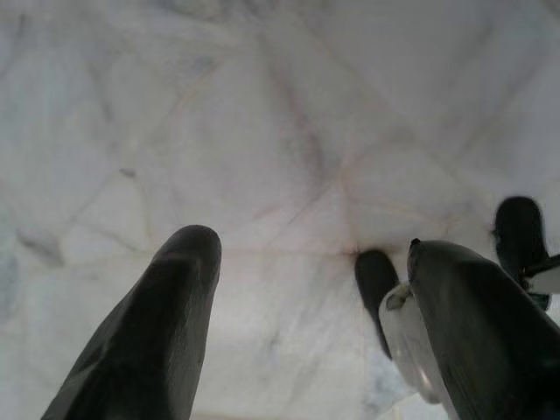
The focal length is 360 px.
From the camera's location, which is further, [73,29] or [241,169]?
[73,29]

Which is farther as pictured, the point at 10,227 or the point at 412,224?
the point at 10,227

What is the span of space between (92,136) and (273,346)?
0.556 m

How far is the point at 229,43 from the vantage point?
664 millimetres

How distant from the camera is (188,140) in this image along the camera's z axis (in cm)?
67.8

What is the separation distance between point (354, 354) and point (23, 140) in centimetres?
83.3

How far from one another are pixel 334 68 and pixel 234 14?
0.219 metres

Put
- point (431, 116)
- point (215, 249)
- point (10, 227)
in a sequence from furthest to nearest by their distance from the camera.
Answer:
point (10, 227), point (431, 116), point (215, 249)

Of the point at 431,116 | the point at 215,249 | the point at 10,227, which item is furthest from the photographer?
the point at 10,227

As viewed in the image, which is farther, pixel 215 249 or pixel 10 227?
pixel 10 227

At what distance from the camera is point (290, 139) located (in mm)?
652

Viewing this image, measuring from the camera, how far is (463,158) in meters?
0.616

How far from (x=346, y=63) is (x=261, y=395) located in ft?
2.100

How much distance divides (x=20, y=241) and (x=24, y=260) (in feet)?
0.138

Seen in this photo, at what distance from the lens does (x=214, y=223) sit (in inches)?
26.55

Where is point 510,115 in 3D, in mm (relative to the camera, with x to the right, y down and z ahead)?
(397, -164, 606)

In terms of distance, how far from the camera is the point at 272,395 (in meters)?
0.667

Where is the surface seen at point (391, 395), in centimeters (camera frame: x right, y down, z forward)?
(19.9, 33.7, 63.6)

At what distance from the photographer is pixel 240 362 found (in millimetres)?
674

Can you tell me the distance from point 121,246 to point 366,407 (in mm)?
561

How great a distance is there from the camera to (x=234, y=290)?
67.2 centimetres

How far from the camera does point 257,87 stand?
65.8 centimetres

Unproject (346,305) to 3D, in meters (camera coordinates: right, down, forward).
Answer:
(0.117, 0.175, 0.645)
